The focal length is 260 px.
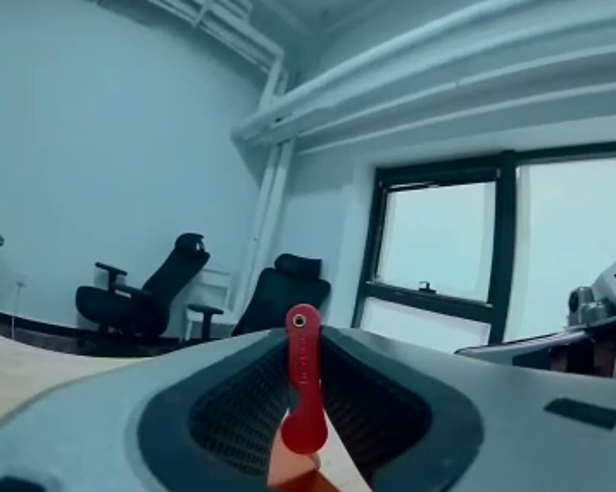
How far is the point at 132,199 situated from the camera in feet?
5.546

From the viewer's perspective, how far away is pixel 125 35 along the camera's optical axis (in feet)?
4.559

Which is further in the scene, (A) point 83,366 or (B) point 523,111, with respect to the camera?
(B) point 523,111

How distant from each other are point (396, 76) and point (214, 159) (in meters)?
1.610

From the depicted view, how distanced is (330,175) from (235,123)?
1.080 m

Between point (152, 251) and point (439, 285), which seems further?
point (152, 251)

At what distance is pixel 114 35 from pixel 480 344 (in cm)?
329.2

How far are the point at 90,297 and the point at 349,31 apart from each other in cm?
296.8

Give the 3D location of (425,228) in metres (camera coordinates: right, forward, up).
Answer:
(0.779, 1.665, 0.099)

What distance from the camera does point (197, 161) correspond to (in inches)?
78.79

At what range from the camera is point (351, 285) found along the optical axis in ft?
5.907

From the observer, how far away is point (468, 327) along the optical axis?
1347 mm

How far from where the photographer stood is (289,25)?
79.55 inches

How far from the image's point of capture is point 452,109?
126.9 cm

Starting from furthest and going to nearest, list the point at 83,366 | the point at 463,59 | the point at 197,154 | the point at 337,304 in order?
1. the point at 197,154
2. the point at 337,304
3. the point at 463,59
4. the point at 83,366

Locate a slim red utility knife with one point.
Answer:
(301, 377)

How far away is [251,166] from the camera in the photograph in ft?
7.737

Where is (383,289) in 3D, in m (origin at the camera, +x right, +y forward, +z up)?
(0.512, 1.759, -0.298)
